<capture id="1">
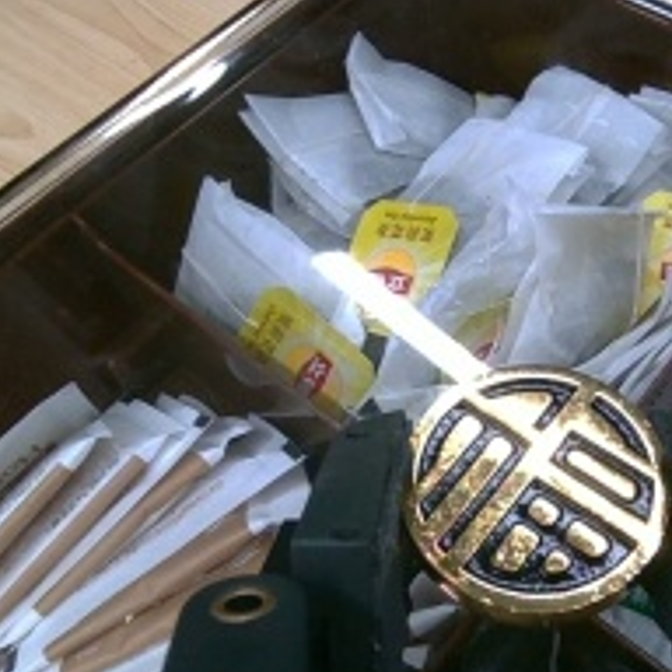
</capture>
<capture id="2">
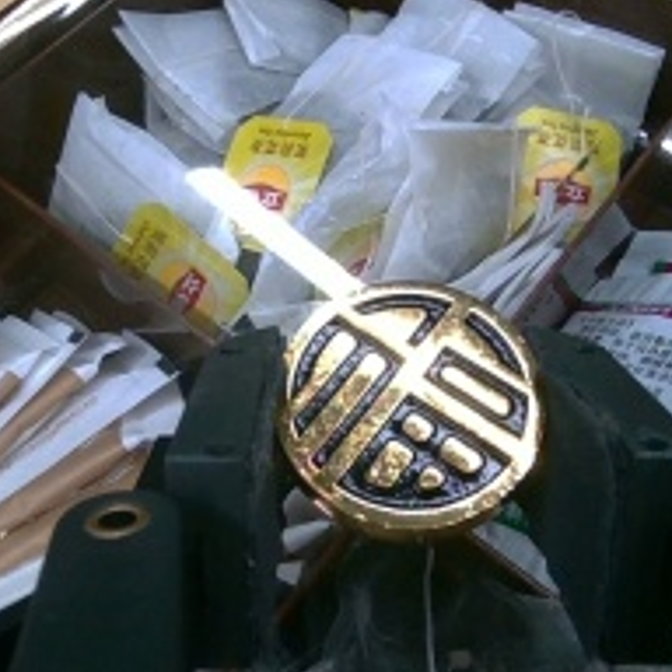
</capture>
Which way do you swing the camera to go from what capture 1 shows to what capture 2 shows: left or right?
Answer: right
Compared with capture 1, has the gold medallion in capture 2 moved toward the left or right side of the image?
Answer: left
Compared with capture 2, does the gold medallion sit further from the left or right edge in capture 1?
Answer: left
